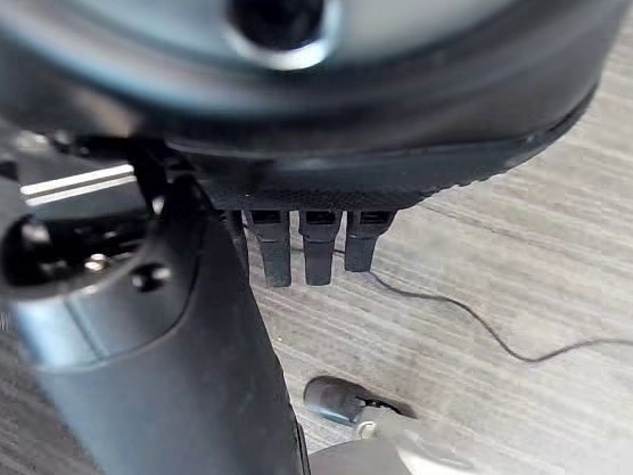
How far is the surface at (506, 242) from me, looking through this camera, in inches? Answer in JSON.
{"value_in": 22.6}
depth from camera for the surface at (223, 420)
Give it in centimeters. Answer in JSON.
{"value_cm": 6.1}
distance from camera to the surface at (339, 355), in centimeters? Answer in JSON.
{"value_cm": 58.8}
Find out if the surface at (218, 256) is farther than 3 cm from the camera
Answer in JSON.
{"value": true}
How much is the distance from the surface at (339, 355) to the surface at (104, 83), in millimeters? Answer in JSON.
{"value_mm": 591}
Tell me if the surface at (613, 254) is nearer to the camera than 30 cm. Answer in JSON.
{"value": false}
